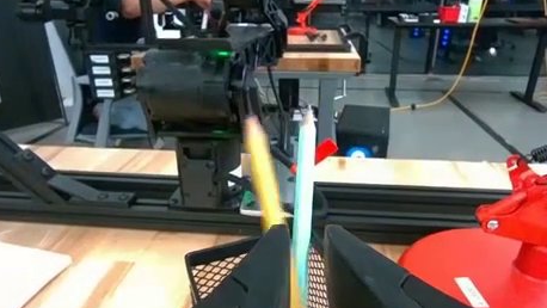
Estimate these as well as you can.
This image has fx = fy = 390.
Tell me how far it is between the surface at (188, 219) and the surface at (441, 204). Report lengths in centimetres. 22.6
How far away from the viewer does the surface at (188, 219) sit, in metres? 0.331
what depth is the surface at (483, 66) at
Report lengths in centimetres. 400.8
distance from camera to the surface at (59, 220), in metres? 0.345
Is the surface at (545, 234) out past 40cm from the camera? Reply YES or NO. NO
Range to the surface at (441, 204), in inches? 13.6
